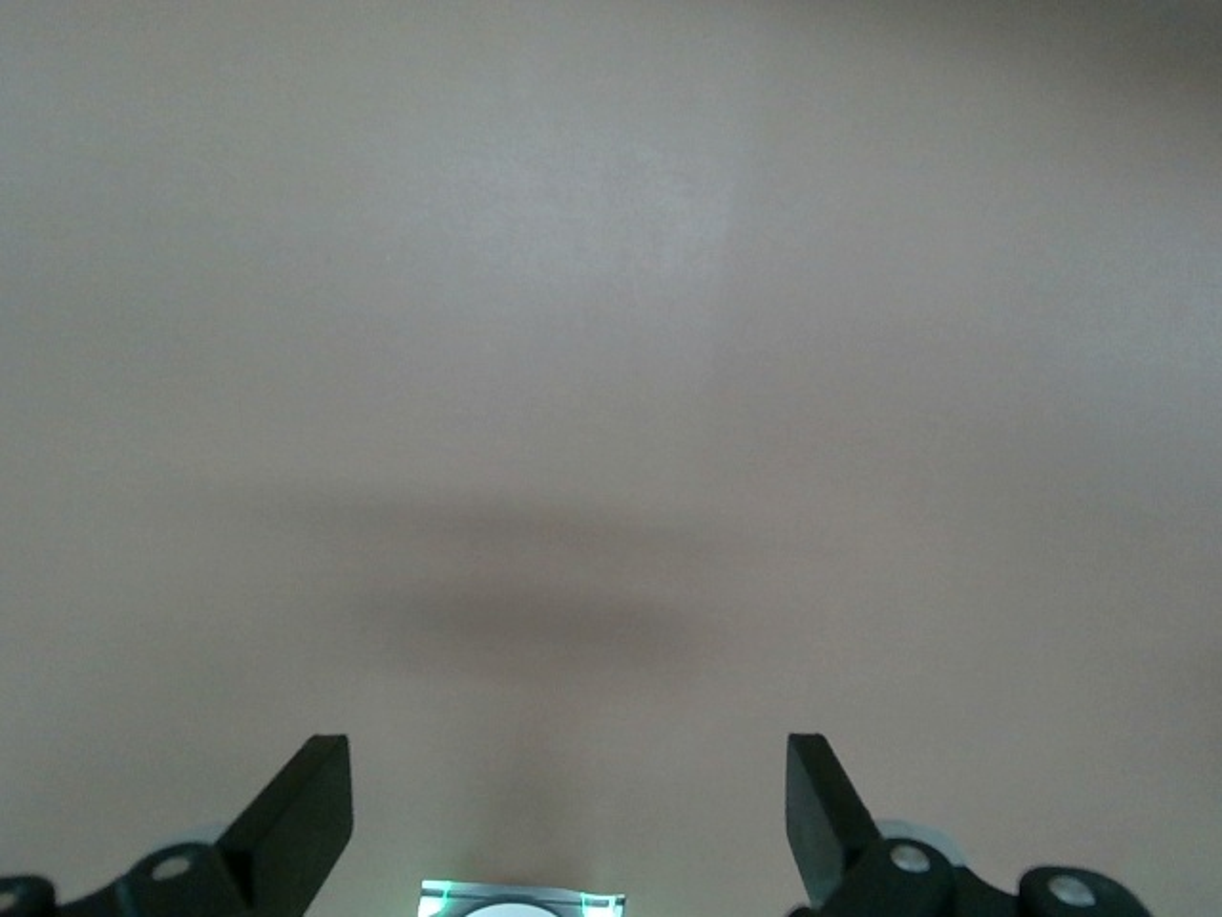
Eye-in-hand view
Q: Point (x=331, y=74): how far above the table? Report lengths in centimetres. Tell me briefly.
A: It's 0 centimetres up.
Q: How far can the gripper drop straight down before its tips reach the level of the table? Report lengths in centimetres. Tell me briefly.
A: I'd estimate 47 centimetres.
